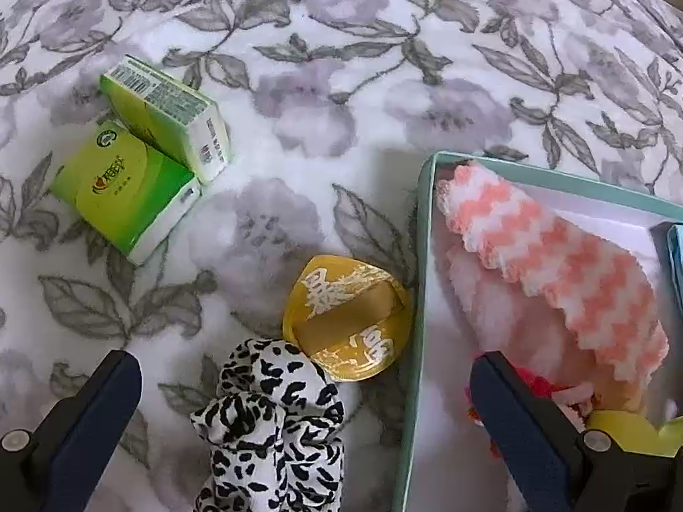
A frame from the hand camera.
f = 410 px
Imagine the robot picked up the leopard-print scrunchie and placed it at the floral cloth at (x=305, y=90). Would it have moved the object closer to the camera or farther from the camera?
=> farther
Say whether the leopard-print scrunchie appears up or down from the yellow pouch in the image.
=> down
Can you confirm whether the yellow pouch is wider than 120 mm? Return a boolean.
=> false
